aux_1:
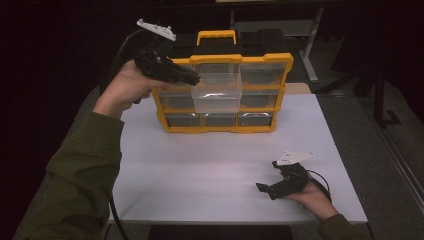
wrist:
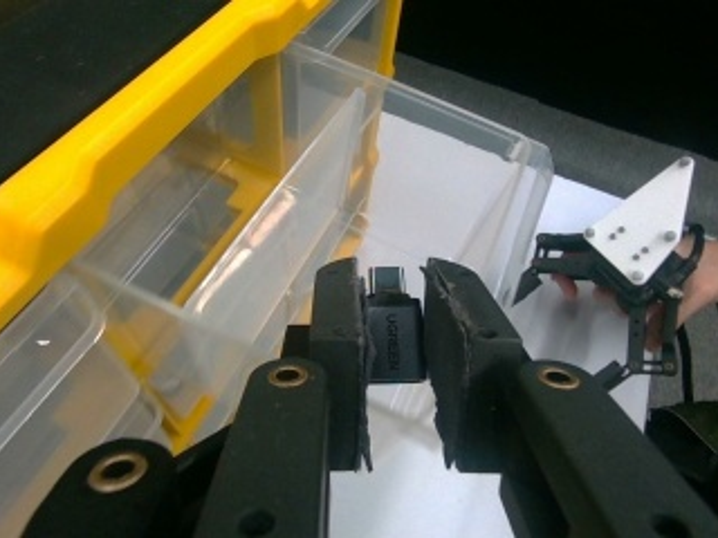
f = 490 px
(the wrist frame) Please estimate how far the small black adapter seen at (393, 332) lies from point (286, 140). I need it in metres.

approximately 0.179 m

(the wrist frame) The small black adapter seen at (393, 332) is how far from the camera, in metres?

approximately 0.095 m

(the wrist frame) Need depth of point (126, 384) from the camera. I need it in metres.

approximately 0.179 m

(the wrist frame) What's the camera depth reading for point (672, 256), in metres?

approximately 0.345 m

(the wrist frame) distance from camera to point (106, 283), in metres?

approximately 0.127 m

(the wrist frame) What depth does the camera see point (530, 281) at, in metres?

approximately 0.427 m

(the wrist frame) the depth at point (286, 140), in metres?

approximately 0.250 m

